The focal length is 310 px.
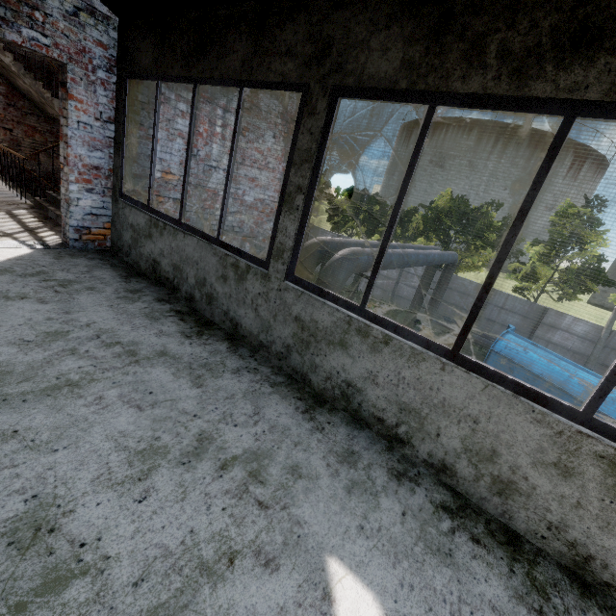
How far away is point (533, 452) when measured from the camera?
1.82m

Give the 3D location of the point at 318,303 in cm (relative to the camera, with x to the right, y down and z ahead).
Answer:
(8, -4, 259)

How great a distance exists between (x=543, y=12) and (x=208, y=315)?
3407 millimetres

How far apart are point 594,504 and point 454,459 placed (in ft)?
2.31

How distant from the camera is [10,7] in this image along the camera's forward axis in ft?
10.1

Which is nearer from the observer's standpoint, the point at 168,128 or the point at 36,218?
the point at 168,128

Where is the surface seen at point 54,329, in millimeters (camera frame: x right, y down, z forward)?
(-2133, 182, 2590)

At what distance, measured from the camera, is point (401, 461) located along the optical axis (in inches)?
88.0

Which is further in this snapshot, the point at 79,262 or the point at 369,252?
the point at 369,252

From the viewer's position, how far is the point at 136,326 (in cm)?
295

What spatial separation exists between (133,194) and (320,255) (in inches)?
149

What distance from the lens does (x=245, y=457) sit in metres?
1.92

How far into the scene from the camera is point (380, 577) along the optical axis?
149 cm

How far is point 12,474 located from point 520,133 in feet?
295

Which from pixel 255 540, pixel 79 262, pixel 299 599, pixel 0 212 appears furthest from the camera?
pixel 0 212

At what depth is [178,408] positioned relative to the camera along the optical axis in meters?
2.14

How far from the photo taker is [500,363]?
13539mm

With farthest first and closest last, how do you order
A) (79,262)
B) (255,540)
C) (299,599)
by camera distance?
(79,262), (255,540), (299,599)

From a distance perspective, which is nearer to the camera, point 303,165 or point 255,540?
point 255,540

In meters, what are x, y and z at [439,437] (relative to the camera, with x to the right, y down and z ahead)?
(0.91, 0.90, 2.14)

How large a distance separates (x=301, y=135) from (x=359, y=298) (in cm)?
2005

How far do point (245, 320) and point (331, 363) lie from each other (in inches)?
41.5

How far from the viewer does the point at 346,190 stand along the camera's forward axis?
3002 cm
